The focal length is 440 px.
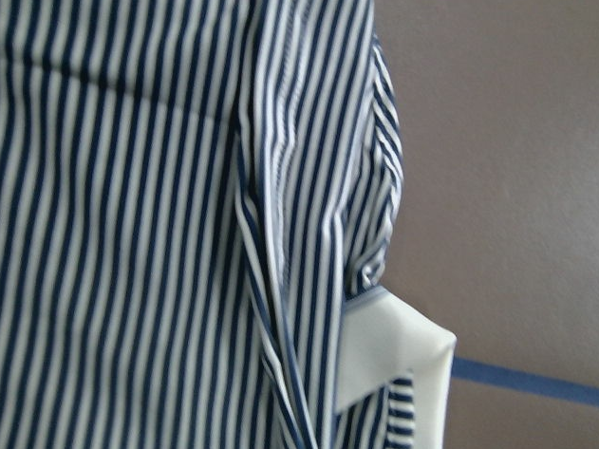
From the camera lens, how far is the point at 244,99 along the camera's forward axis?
175 mm

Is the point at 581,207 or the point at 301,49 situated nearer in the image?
the point at 301,49

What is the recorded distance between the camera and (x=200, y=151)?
0.175 meters

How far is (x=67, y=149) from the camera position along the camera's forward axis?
6.39 inches

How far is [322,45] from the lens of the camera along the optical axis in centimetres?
18.6

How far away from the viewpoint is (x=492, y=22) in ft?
0.747

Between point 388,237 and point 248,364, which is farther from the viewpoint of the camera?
point 388,237

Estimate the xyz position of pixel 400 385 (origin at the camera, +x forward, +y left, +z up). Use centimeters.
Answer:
(19.0, -4.4, -7.0)

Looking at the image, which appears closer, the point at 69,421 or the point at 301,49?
the point at 69,421

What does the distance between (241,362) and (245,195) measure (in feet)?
0.221

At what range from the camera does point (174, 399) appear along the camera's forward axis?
6.63 inches

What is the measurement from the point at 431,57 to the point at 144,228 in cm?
15.7

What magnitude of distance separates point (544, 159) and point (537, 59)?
55 millimetres

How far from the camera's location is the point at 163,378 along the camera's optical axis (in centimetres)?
16.7

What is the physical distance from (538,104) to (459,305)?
0.117 m

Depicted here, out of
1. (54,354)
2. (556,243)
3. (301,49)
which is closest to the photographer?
(54,354)

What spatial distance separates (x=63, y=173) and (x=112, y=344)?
6.6cm

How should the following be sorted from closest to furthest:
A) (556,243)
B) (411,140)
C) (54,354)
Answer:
(54,354) < (411,140) < (556,243)

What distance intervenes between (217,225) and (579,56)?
0.224 meters

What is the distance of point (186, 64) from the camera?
0.560 ft

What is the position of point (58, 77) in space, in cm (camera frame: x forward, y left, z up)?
(16.1, 8.8, 5.4)

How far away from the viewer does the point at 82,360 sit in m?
0.161

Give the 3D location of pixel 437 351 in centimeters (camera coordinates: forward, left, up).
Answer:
(19.1, -6.0, -5.5)
